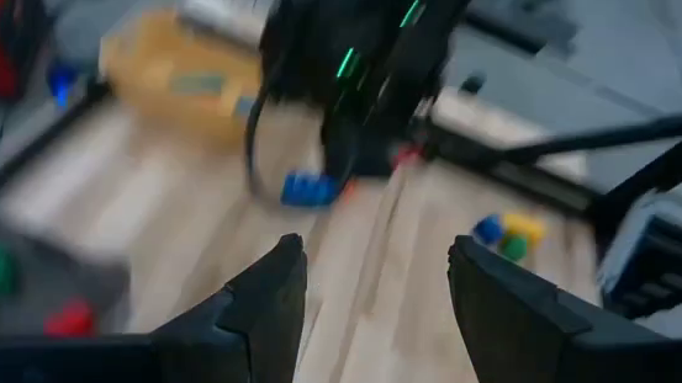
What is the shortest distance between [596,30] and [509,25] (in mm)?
2425

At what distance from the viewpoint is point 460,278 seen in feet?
0.316

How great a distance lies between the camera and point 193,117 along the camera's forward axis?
49.2cm

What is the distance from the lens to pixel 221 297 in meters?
0.071

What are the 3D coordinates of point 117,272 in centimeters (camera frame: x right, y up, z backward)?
(-19.5, -7.1, -34.9)

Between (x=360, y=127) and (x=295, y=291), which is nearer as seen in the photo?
(x=295, y=291)

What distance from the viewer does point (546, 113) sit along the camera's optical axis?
2.184m

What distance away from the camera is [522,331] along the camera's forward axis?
0.070m

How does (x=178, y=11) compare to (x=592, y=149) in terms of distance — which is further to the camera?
(x=178, y=11)

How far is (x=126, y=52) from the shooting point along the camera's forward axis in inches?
20.37

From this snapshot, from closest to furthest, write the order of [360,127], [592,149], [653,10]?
[360,127]
[592,149]
[653,10]

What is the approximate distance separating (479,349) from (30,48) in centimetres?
192.3

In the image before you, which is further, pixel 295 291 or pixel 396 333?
pixel 396 333

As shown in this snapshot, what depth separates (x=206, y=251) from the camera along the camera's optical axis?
0.448 meters

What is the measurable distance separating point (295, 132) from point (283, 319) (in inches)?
20.48

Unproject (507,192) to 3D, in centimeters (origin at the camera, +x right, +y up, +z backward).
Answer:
(26.0, -0.2, -62.3)

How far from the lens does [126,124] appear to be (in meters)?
0.516

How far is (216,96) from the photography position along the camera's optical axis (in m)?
0.579

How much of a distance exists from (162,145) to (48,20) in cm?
165.5

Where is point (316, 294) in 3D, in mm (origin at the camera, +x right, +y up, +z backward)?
(-28, -117, -452)

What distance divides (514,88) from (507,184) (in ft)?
6.172

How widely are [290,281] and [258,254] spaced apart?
39.4 cm

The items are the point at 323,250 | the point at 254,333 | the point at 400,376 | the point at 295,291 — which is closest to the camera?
the point at 254,333
